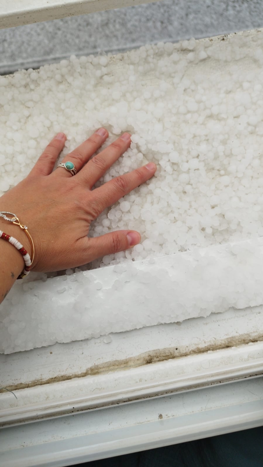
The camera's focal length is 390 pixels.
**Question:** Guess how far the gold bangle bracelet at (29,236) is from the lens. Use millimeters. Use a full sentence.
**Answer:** The camera is separated from the gold bangle bracelet at (29,236) by 380 millimeters.

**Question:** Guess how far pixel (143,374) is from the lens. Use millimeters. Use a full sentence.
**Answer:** The camera is separated from pixel (143,374) by 385 millimeters.

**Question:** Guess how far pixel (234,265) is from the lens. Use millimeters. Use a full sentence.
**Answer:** The camera is separated from pixel (234,265) by 413 millimeters.

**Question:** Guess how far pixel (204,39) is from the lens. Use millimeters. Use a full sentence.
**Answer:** The camera is separated from pixel (204,39) by 465 millimeters.

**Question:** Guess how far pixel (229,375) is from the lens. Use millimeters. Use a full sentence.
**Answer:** The camera is separated from pixel (229,375) by 371 millimeters.

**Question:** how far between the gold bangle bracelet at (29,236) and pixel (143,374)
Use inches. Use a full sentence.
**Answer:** The estimated distance from pixel (143,374) to the gold bangle bracelet at (29,236) is 6.9 inches.

